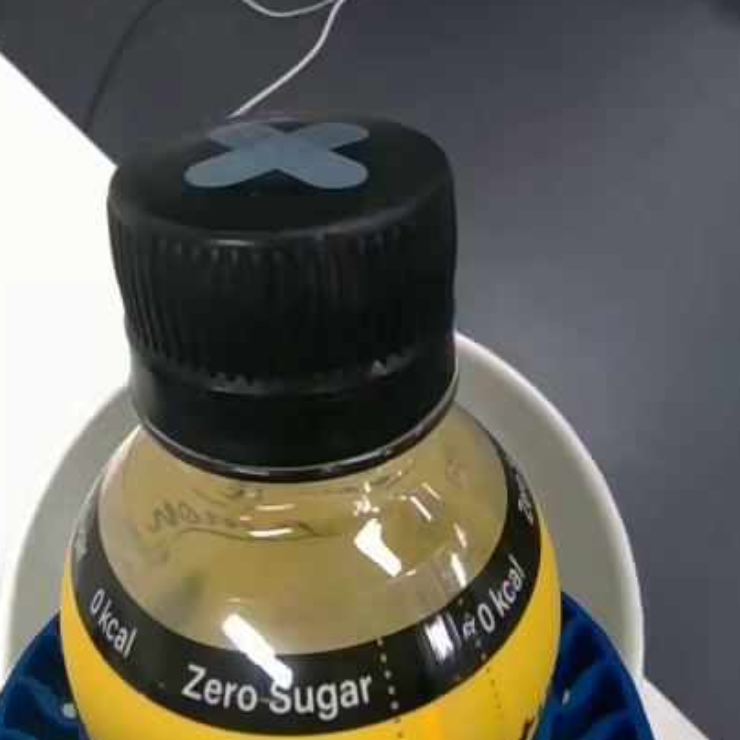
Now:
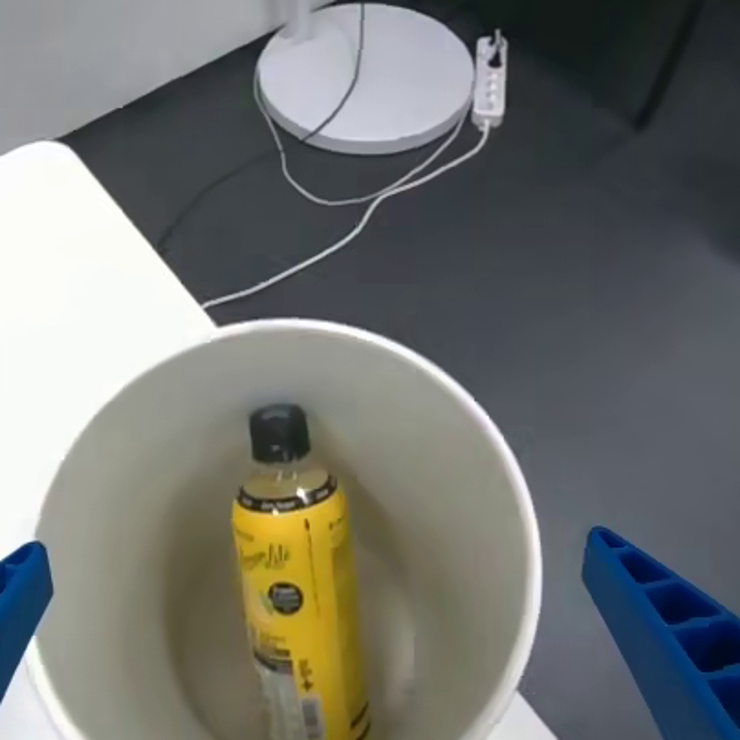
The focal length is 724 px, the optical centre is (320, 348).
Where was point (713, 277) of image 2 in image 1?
[719, 49]
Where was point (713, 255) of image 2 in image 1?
[719, 22]
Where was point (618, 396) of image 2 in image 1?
[620, 199]
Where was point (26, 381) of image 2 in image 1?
out of view
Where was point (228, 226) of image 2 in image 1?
[174, 57]
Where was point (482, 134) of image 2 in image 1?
out of view
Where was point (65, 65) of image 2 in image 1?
out of view
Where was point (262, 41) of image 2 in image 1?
out of view
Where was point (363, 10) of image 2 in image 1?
out of view
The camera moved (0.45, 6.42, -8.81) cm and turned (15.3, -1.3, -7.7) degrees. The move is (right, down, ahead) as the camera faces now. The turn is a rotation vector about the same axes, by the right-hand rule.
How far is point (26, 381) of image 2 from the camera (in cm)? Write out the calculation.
Same point in image 1: out of view, so can't triangulate
Estimated depth ≈ 58.9 cm
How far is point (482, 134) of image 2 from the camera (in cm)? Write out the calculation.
Same point in image 1: out of view, so can't triangulate
Estimated depth ≈ 179.4 cm
